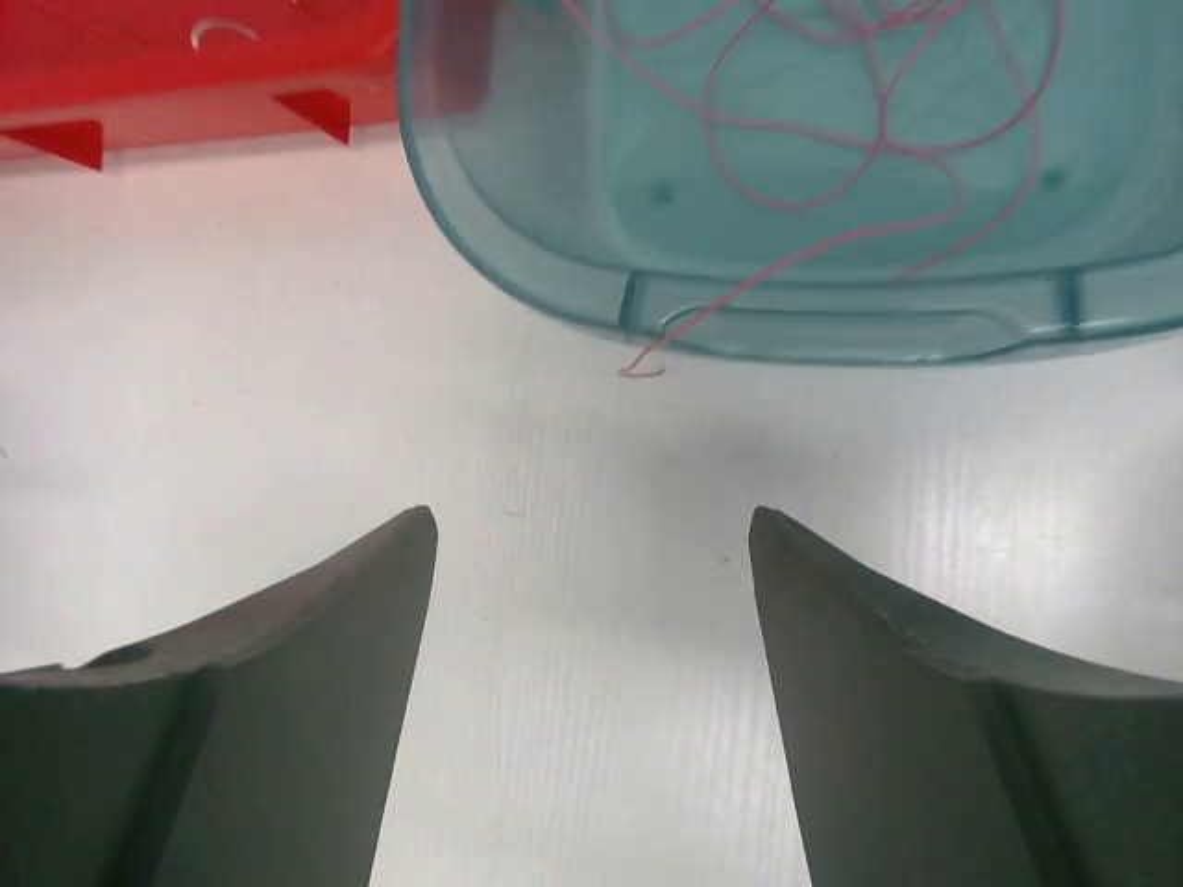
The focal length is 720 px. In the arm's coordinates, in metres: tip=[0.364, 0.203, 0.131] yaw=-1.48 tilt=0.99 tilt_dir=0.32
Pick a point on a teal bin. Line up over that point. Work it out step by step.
Teal bin: at (564, 174)
Where the gripper would land: (698, 524)
Gap right in the image: about -0.050 m
Gap up in the image: about 0.137 m
Image right, in the arm's axes = (cos(yaw), sin(yaw)) = (cos(-1.48), sin(-1.48)) = (0.091, -0.996)
Image up, in the arm's axes = (-sin(yaw), cos(yaw)) = (0.996, 0.091)
Move = gap right * image right + gap up * image up = -0.050 * (0.091, -0.996) + 0.137 * (0.996, 0.091) = (0.132, 0.062) m
New position = tip + move = (0.364, 0.203) + (0.132, 0.062) = (0.496, 0.265) m
Length of the move = sqrt(0.132^2 + 0.062^2) = 0.146 m
Already lined up (within 0.02 m)? 0.146 >= 0.02, so no
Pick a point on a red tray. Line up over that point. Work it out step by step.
Red tray: at (100, 74)
Where the gripper would land: (698, 524)
Gap right in the image: about -0.201 m
Gap up in the image: about 0.164 m
Image right, in the arm's axes = (cos(yaw), sin(yaw)) = (cos(-1.48), sin(-1.48)) = (0.091, -0.996)
Image up, in the arm's axes = (-sin(yaw), cos(yaw)) = (0.996, 0.091)
Move = gap right * image right + gap up * image up = -0.201 * (0.091, -0.996) + 0.164 * (0.996, 0.091) = (0.145, 0.215) m
New position = tip + move = (0.364, 0.203) + (0.145, 0.215) = (0.509, 0.418) m
Length of the move = sqrt(0.145^2 + 0.215^2) = 0.259 m
Already lined up (within 0.02 m)? 0.259 >= 0.02, so no
